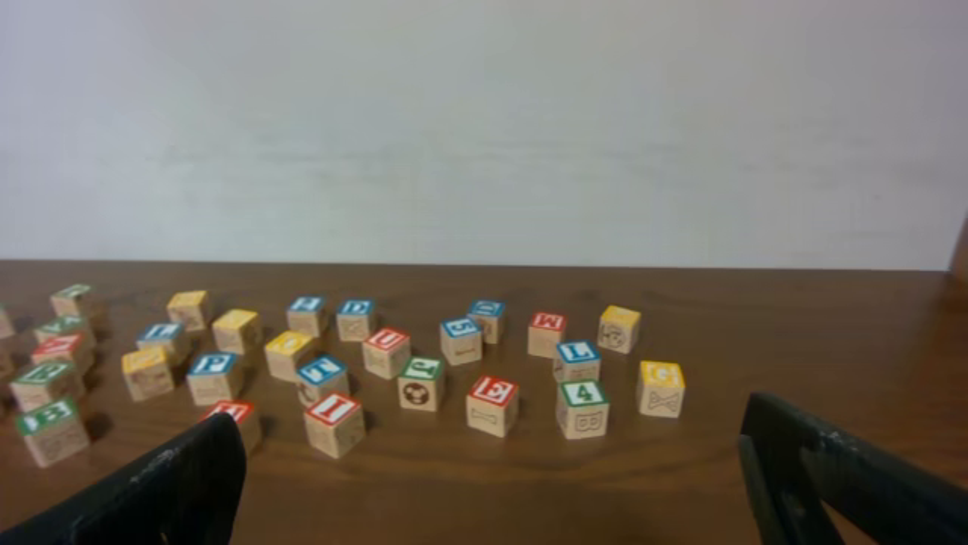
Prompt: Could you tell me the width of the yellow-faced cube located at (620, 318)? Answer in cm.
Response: Roughly 3.8 cm.

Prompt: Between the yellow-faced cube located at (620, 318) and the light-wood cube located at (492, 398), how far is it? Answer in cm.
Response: That's roughly 16.6 cm.

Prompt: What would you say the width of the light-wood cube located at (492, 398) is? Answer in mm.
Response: 37 mm

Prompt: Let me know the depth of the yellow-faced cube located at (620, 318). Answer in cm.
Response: The depth is 45.8 cm.

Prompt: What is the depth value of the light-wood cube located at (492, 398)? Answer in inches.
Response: Close to 14.1 in.

